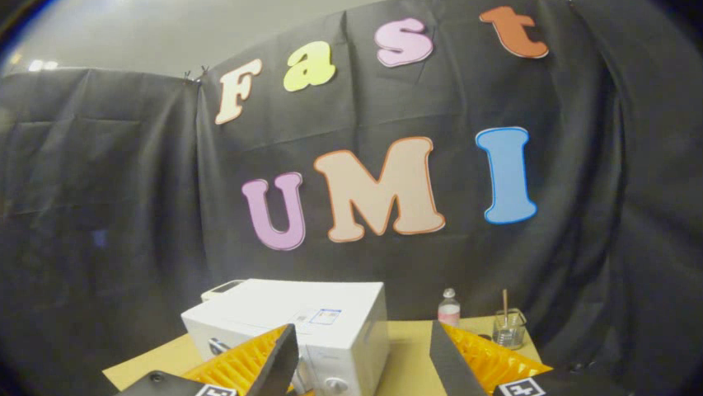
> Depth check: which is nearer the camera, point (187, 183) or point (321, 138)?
Point (321, 138).
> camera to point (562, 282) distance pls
58.4cm.
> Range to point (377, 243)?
78.0cm.
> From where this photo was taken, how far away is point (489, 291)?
66.9cm.
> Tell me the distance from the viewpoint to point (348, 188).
80.0cm.
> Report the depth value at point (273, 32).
94.2cm.
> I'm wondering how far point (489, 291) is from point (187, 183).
129.7cm.
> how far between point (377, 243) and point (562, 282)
61.5cm.
